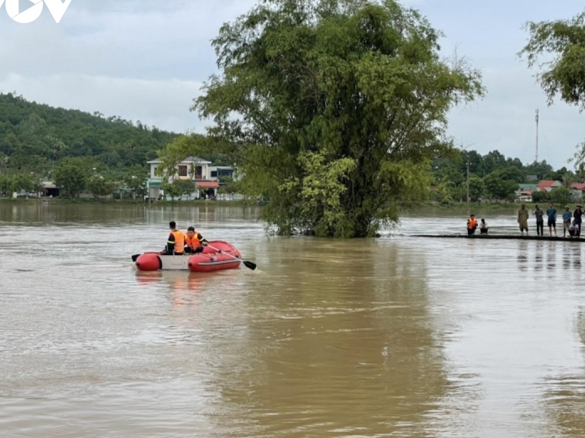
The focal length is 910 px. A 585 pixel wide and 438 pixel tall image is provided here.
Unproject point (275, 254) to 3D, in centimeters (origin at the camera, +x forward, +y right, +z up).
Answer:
(2927, -55, -114)

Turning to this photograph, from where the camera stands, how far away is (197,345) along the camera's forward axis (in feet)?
39.9

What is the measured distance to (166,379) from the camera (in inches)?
394

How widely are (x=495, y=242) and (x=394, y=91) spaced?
7.21 metres

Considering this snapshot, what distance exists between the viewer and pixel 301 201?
1547 inches

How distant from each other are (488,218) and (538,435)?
67013 millimetres

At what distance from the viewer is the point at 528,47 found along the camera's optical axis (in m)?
29.8

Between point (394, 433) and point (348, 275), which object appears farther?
point (348, 275)

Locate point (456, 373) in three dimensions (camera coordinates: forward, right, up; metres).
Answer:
(10.36, 1.86, -1.76)

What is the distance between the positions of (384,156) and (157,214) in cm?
4070

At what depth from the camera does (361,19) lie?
123 feet

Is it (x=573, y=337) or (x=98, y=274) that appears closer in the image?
(x=573, y=337)

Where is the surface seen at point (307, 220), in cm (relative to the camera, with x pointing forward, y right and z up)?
(3995, 65, -6)

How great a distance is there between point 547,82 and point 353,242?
34.6 feet

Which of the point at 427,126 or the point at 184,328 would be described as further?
the point at 427,126

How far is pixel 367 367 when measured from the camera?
424 inches

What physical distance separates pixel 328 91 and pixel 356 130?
2.16m

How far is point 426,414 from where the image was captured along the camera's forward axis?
8637 mm

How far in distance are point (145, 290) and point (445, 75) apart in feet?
71.2

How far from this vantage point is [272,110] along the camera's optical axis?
3831 cm

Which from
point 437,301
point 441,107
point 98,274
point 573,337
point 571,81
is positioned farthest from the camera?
point 441,107

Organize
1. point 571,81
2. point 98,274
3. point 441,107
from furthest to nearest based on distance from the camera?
point 441,107 → point 571,81 → point 98,274

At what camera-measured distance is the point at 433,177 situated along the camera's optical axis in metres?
38.8
